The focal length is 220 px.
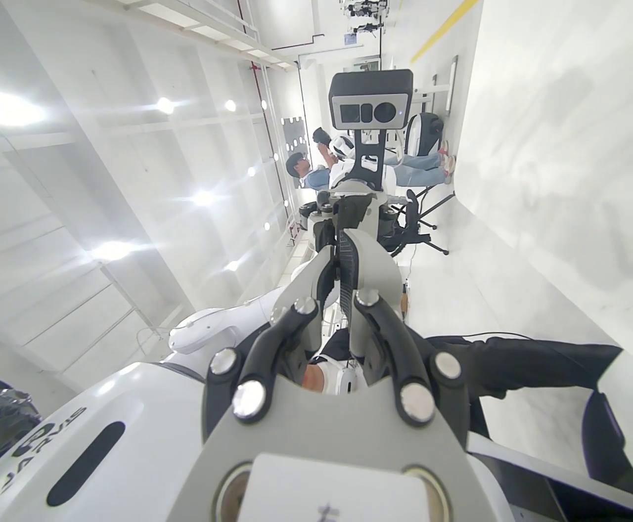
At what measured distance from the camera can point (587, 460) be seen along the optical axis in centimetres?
48.6

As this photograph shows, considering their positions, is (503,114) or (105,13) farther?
(105,13)

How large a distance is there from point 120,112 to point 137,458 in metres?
4.57

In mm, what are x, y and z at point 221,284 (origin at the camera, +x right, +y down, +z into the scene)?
(-2242, 792, 4327)

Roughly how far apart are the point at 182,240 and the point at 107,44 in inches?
113.05

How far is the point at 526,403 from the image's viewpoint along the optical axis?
46.72 inches

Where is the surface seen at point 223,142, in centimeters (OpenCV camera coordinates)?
(-232.4, -212.7, 456.8)

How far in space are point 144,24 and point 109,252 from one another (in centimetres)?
354.5

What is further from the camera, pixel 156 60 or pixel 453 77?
pixel 156 60

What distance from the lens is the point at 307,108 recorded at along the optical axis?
5.86 m

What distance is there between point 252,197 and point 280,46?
383.2 cm

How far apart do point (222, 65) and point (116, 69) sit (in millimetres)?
2105

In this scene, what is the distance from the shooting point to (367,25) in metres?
4.95

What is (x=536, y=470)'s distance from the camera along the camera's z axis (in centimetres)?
30.5

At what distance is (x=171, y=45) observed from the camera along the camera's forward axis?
378.0 cm

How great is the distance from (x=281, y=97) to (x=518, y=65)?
7007mm

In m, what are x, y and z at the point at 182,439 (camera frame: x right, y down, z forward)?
(-0.195, 0.247, 0.280)

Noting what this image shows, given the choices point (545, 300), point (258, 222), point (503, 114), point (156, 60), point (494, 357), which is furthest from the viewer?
point (258, 222)

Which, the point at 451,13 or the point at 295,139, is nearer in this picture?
the point at 451,13

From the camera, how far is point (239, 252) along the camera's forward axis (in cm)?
472.9

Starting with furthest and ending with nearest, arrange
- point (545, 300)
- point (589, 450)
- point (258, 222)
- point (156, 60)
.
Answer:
point (258, 222) → point (156, 60) → point (545, 300) → point (589, 450)

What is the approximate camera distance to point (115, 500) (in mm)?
224

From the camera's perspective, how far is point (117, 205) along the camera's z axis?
3078 mm
